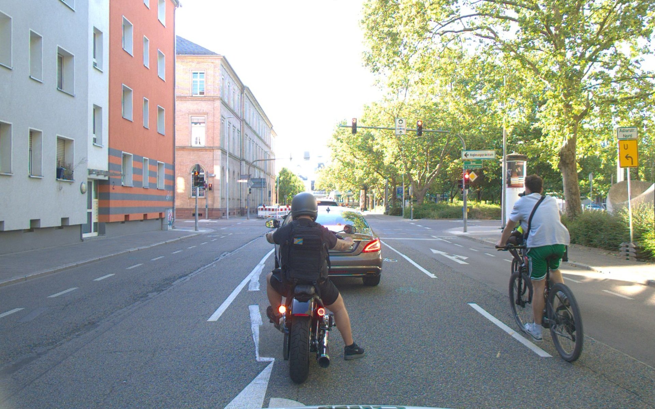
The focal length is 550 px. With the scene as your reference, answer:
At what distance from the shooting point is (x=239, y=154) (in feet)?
196

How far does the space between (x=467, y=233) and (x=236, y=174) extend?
33.5 meters

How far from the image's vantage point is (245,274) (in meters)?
12.0

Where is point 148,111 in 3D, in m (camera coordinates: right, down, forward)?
(-8.96, -4.14, 26.71)

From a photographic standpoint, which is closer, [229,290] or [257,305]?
[257,305]

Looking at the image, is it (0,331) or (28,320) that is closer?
(0,331)

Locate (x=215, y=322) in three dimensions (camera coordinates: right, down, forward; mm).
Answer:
(-1531, 1516, 7207)

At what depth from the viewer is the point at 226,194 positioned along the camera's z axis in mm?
51182

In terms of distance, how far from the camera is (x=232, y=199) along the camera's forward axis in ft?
181

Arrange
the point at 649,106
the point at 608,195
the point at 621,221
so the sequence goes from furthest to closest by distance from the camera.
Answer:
the point at 649,106 → the point at 608,195 → the point at 621,221

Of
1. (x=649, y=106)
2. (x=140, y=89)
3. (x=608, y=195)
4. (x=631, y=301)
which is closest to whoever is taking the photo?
(x=631, y=301)

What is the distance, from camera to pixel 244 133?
60.6 meters

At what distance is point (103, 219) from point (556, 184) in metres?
19.7

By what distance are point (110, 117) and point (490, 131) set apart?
123ft

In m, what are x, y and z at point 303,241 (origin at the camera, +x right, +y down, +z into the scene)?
(-0.26, 0.34, 4.81)

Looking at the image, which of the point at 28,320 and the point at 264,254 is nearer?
the point at 28,320

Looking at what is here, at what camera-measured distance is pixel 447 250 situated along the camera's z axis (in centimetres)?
1866

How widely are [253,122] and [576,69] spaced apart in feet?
181

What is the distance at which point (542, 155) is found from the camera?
849 inches

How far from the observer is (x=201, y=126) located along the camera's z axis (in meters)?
48.4

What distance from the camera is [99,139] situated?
2127cm

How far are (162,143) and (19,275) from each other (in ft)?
58.9

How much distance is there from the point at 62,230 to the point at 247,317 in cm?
1334
